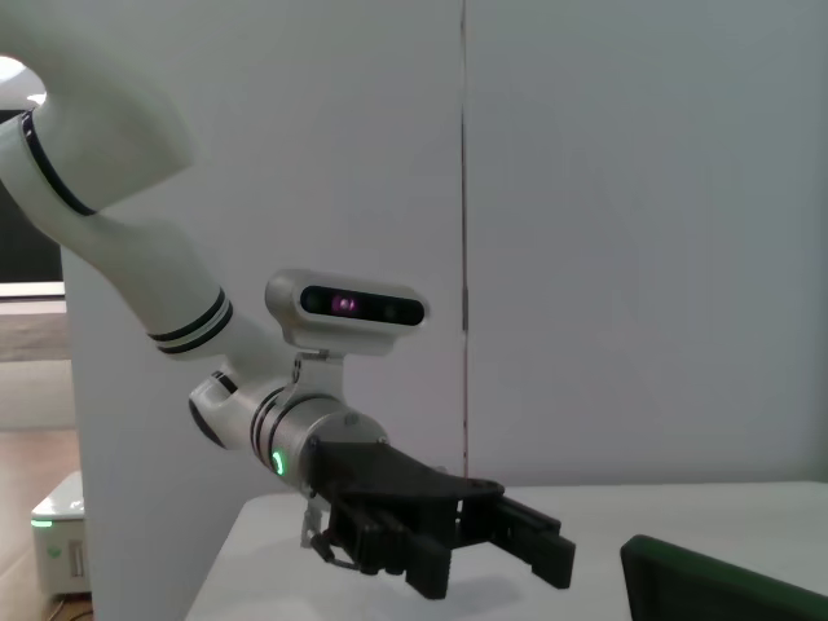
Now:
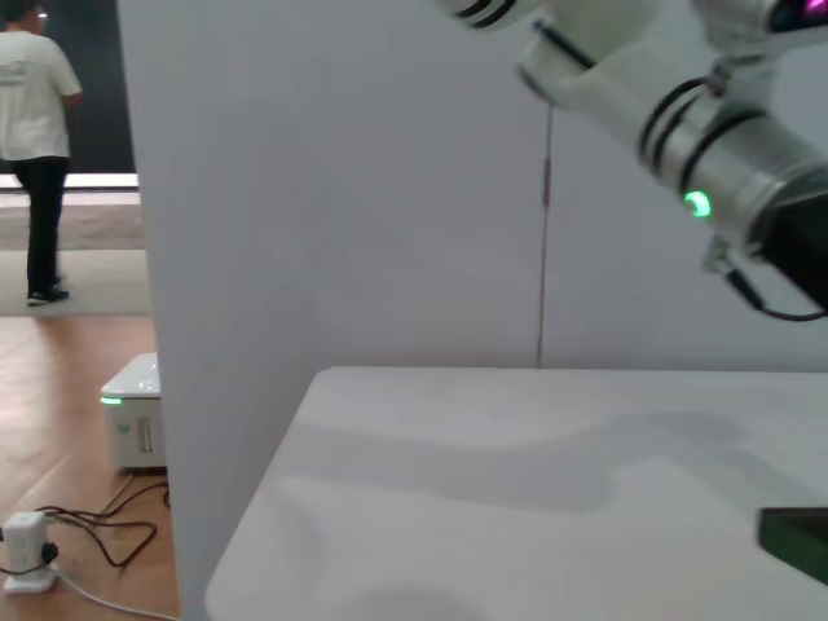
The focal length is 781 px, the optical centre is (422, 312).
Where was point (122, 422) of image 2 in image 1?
[53, 546]
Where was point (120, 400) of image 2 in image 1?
[51, 523]
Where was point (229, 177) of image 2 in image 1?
hidden
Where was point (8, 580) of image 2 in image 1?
out of view
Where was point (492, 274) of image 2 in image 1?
[417, 397]
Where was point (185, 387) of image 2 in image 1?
[112, 522]
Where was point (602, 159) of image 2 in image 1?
[515, 287]
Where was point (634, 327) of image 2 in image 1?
[556, 443]
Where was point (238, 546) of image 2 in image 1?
out of view
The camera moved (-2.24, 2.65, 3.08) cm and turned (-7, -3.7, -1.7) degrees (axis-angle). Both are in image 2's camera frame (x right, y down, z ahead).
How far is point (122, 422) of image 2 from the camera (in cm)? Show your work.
Same point in image 1: (53, 546)
Lens distortion: small
Without the rotation = (53, 546) rotated by (7, 3.7, 1.7) degrees = (117, 431)
Disparity in y = 431 − 422 = 9 px, too small to triangulate
Estimated depth ≈ 238.0 cm
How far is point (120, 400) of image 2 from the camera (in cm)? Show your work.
Same point in image 1: (51, 523)
Lens distortion: small
Without the rotation = (51, 523) rotated by (7, 3.7, 1.7) degrees = (115, 409)
Disparity in y = 409 − 400 = 9 px, too small to triangulate
Estimated depth ≈ 235.6 cm
